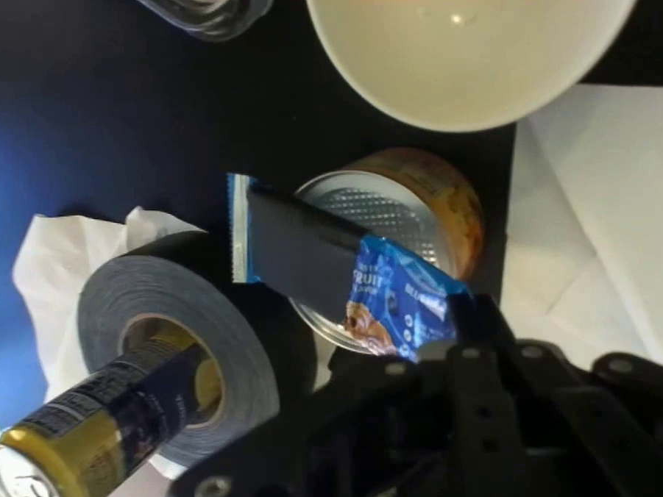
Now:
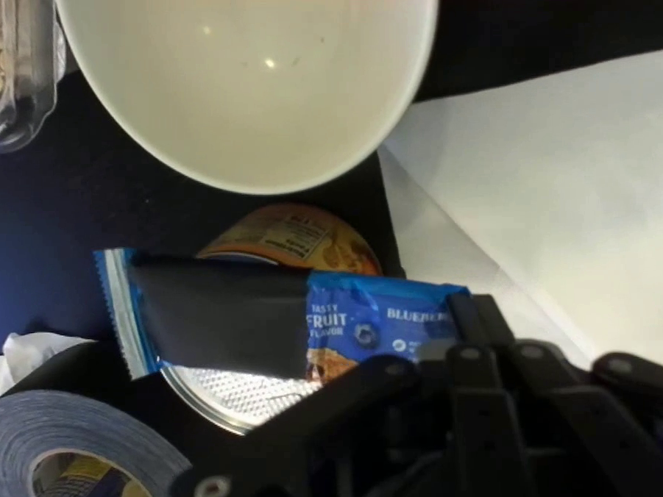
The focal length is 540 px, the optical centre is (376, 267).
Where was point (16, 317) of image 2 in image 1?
[145, 192]
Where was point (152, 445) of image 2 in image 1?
[240, 331]
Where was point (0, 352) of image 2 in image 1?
[122, 221]
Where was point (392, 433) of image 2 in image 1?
on the gripper
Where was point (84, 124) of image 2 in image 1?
[259, 36]
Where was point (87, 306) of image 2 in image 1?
[208, 198]
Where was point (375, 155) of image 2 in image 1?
[513, 124]
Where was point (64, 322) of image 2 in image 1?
[185, 207]
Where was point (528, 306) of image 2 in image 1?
[609, 298]
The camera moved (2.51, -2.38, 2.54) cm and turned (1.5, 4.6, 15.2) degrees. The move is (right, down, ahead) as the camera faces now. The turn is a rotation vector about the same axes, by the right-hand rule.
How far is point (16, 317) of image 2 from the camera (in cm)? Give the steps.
In image 1: (145, 192)
Lens distortion: small
Corrected for the turn = (145, 192) rotated by (-1.5, -4.6, -15.2) degrees = (82, 275)
Parallax in x = 82 - 16 = 66 px
Pixels from centre = 82 - 376 = -294 px
Depth = (focal length × move right - pixels from centre × move ahead) / parallax = (540 × 2.51 - (-294) × 2.54) / 66 = (1355.4 - (-746.76)) / 66 = 2102.16 / 66 = 31.9 cm
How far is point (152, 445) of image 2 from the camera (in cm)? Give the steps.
In image 1: (240, 331)
Lens distortion: small
Corrected for the turn = (240, 331) rotated by (-1.5, -4.6, -15.2) degrees = (217, 387)
Parallax in x = 217 - 152 = 65 px
Pixels from centre = 217 - 376 = -159 px
Depth = (focal length × move right - pixels from centre × move ahead) / parallax = (540 × 2.51 - (-159) × 2.54) / 65 = (1355.4 - (-403.86)) / 65 = 1759.26 / 65 = 27.1 cm
